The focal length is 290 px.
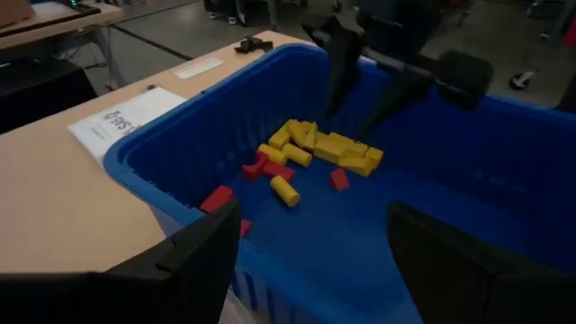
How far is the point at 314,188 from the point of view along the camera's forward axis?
1.927ft

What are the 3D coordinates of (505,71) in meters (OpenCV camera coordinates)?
(1.785, -0.771, 2.387)

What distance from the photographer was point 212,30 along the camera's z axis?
3473 mm

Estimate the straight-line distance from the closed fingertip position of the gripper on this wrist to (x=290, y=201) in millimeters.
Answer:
431

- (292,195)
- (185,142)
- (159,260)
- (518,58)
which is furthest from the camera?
(518,58)

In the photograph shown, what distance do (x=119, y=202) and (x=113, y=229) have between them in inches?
2.92

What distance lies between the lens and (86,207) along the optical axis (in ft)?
2.00

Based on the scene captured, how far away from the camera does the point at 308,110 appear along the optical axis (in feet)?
2.21

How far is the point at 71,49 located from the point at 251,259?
235.6cm

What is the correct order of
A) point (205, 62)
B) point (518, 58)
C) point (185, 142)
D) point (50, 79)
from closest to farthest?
point (185, 142)
point (205, 62)
point (50, 79)
point (518, 58)

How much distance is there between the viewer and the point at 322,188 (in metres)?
0.59

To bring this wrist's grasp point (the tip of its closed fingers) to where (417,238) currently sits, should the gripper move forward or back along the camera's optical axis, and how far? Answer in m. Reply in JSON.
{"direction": "back", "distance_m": 0.024}

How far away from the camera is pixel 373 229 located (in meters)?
0.51

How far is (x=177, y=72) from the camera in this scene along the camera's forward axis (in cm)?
108.5

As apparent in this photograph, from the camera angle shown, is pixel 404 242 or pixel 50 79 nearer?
pixel 404 242

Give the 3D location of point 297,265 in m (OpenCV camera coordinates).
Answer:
(0.012, 0.163, 0.471)

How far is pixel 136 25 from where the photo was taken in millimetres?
3778

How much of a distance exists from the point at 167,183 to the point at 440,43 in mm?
3185

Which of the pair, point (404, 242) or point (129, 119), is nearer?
point (404, 242)

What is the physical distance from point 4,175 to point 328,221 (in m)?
0.79

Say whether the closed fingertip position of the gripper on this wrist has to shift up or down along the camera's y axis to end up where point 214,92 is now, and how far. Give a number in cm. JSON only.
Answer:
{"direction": "up", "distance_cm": 13.5}

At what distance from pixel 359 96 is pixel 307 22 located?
0.29 metres

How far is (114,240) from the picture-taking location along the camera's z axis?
545 mm

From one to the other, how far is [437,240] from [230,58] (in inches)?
47.32

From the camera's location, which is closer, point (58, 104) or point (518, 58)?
point (58, 104)

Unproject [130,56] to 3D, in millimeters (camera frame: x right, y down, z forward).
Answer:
(-1666, -1135, 3024)

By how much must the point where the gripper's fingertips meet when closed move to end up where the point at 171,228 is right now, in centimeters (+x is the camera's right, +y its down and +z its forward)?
(-17.0, 6.7, 28.2)
